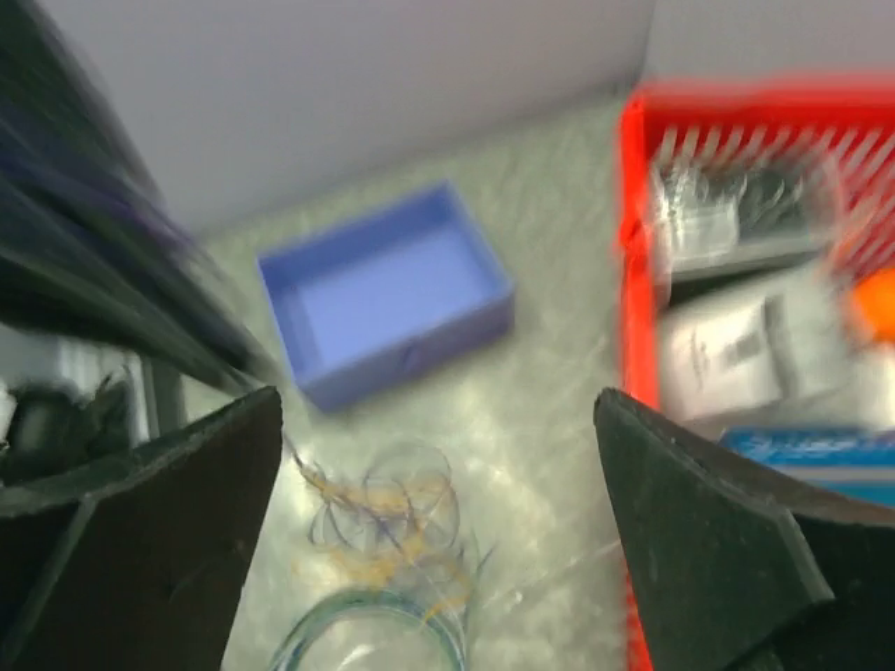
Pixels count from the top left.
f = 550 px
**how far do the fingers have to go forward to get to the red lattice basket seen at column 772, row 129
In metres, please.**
about 0.256 m

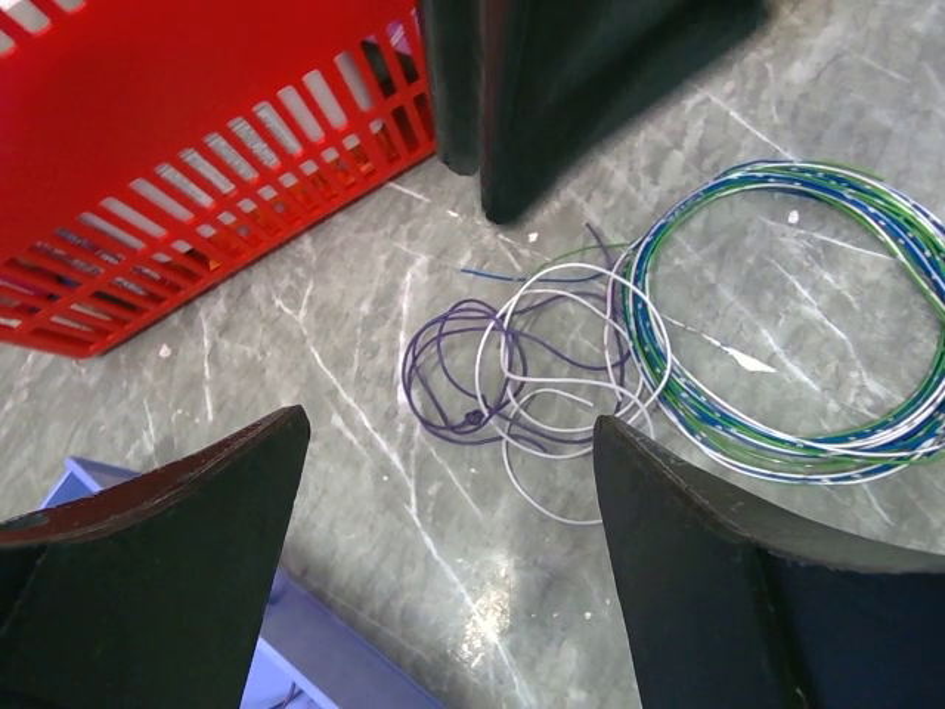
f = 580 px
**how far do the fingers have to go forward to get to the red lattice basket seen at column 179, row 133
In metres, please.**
about 0.178 m

